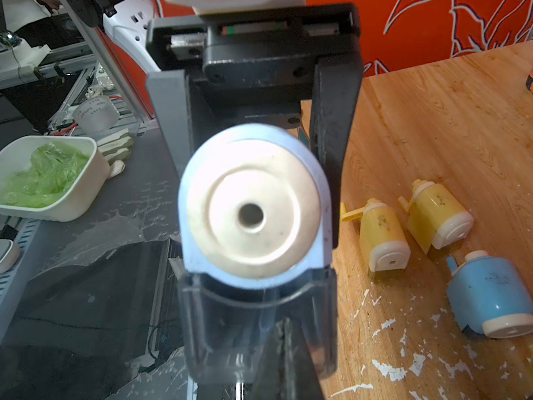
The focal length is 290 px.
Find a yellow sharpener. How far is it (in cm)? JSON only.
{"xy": [440, 220], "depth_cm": 36.0}
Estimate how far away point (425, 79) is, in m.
0.66
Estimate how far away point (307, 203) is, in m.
0.10
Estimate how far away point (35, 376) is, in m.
0.39
